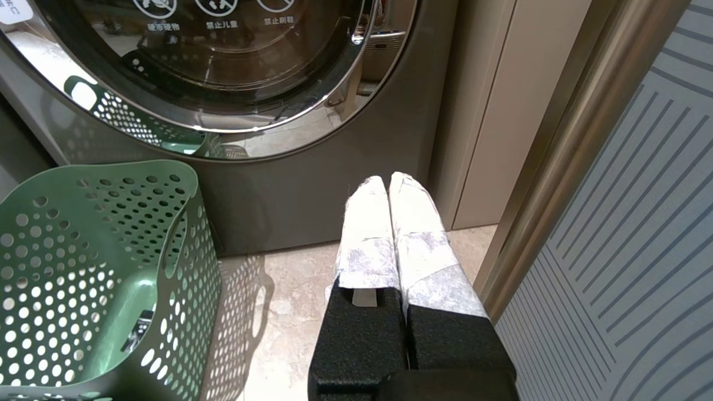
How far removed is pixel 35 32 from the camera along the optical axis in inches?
18.18

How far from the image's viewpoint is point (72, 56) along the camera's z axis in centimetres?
48.7

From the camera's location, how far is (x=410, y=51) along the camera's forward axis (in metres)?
0.57

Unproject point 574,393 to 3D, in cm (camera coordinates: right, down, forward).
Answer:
(21.2, 18.8, 36.4)

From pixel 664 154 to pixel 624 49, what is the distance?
0.08 m

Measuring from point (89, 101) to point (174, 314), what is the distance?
327 mm

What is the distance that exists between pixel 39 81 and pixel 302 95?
0.36m

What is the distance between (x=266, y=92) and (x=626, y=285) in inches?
19.95

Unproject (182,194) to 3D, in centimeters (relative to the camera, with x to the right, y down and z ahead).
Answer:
(-31.4, -1.2, 68.3)

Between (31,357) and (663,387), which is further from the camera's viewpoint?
(31,357)

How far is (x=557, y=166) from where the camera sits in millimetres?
321

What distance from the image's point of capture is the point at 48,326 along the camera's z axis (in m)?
0.62

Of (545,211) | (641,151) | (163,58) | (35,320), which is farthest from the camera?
(35,320)

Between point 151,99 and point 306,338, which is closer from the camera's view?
point 151,99

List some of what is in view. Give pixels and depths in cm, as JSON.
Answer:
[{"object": "basket", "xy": [96, 271], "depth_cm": 73.5}, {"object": "brass-edged striped panel", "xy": [655, 224], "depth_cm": 25.5}]

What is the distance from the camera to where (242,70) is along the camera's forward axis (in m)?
0.55

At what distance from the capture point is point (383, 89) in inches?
23.95

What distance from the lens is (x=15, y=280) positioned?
22.61 inches
